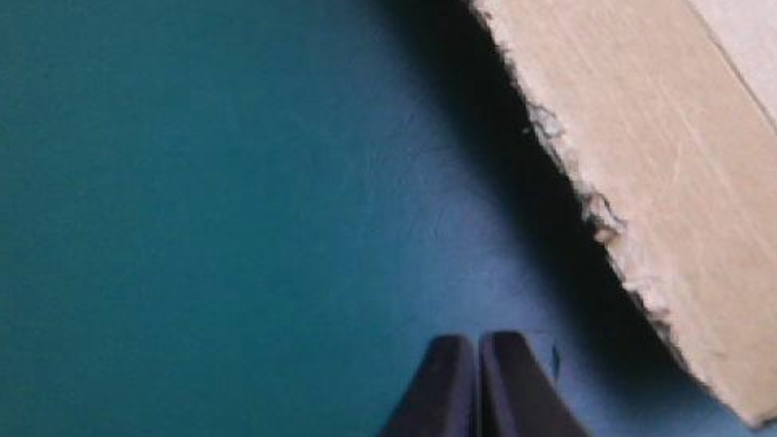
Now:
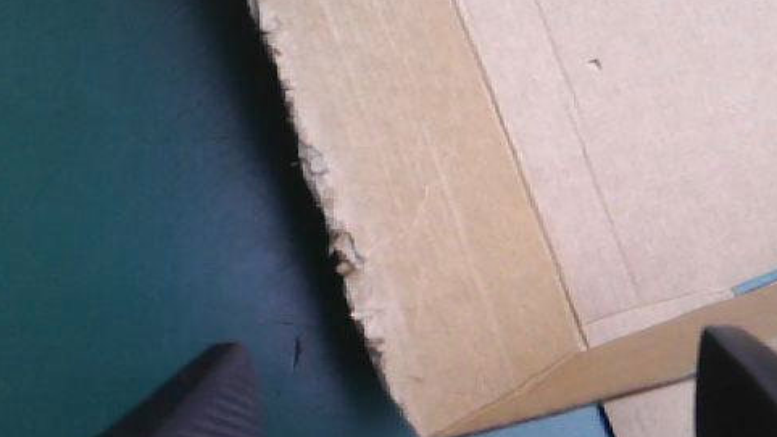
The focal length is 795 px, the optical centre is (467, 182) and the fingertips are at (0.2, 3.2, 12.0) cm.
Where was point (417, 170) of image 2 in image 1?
[663, 126]
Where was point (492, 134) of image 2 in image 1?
[735, 91]
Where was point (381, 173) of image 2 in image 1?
[624, 130]
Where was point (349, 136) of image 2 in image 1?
[580, 93]
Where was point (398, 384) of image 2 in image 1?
[699, 360]
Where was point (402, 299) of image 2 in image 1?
[679, 264]
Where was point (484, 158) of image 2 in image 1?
[734, 115]
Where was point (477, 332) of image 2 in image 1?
out of view
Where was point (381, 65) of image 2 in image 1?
[599, 22]
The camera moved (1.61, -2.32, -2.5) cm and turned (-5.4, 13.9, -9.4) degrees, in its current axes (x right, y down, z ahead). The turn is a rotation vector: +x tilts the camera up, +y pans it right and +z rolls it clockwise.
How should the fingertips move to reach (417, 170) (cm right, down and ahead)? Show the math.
Same point in image 1: (663, 126)
Lens distortion: small
With the camera's turn undone = (663, 126) rotated by (5.4, -13.9, 9.4) degrees = (480, 69)
Disparity in y = 69 - 170 = -101 px
Pixels from centre = 69 - 182 = -113 px
Depth = (focal length × move down - pixels from centre × move ahead) / disparity = (795 × (-2.32) - (-113) × (-2.5)) / (-101) = (-1844.4 - 282.5) / (-101) = -2126.9 / (-101) = 21.1 cm
Right of the camera = (x - centre x) × depth / focal length = (417 - 467) × 21.1 / 795 = -1.3 cm
Down from the camera = (y - centre y) × depth / focal length = (170 - 182) × 21.1 / 795 = -0.3 cm
From the fingertips = (right, down, depth) - fingertips = (-1.3, -0.3, 21.1) - (0.2, 3.2, 12.0) = (-1.5, -3.5, 9.1) cm
If I closed now, would that point be between the fingertips? no
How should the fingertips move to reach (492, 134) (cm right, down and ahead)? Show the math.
Same point in image 1: (735, 91)
Lens distortion: small
With the camera's turn undone = (735, 91) rotated by (5.4, -13.9, 9.4) degrees = (552, 49)
Disparity in y = 49 - 134 = -85 px
Pixels from centre = 49 - 182 = -133 px
Depth = (focal length × move down - pixels from centre × move ahead) / disparity = (795 × (-2.32) - (-133) × (-2.5)) / (-85) = (-1844.4 - 332.5) / (-85) = -2176.9 / (-85) = 25.6 cm
Right of the camera = (x - centre x) × depth / focal length = (492 - 467) × 25.6 / 795 = 0.8 cm
Down from the camera = (y - centre y) × depth / focal length = (134 - 182) × 25.6 / 795 = -1.5 cm
From the fingertips = (right, down, depth) - fingertips = (0.8, -1.5, 25.6) - (0.2, 3.2, 12.0) = (0.6, -4.7, 13.6) cm
If I closed now, would that point be between the fingertips? no
